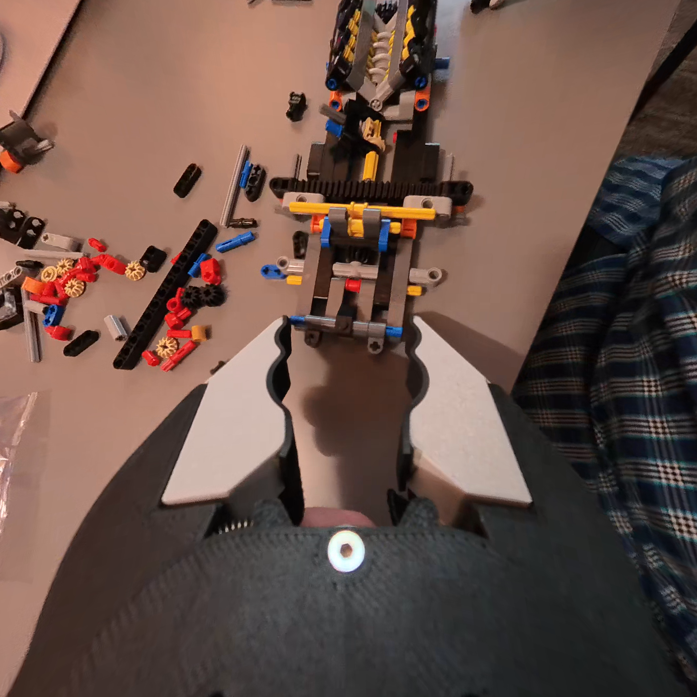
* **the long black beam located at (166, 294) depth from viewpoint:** 17 centimetres
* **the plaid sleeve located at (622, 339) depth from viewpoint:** 15 centimetres
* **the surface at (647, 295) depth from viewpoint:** 15 centimetres
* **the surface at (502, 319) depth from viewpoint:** 15 centimetres
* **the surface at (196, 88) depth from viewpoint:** 20 centimetres
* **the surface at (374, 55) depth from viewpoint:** 16 centimetres
